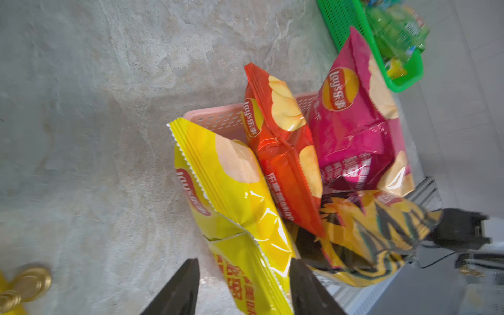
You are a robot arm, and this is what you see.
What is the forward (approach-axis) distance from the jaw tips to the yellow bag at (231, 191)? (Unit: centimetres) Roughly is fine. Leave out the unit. 3
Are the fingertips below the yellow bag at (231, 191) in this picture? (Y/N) Y
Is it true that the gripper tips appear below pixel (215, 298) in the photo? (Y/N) N
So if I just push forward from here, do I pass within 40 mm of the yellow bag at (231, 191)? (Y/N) Y
